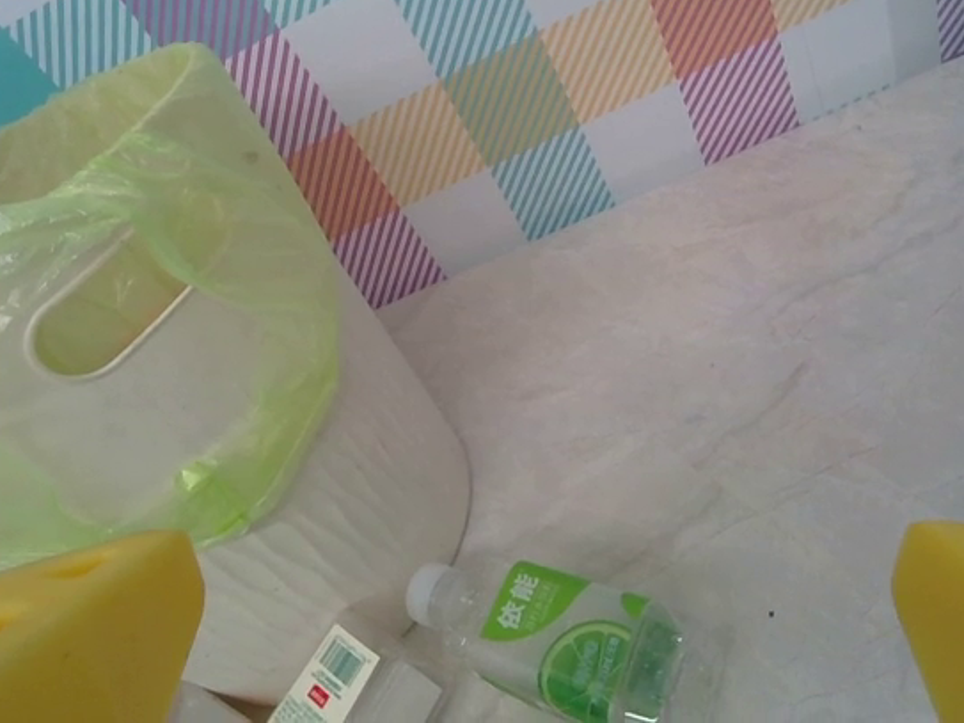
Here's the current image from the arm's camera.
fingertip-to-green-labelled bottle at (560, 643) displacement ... 0.4 inches right, 7.8 inches down, 5.4 inches forward
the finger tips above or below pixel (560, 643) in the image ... above
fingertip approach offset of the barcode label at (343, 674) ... 5.8 inches
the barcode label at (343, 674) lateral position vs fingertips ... 3.6 inches left
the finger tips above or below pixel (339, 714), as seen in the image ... above
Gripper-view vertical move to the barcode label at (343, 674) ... down
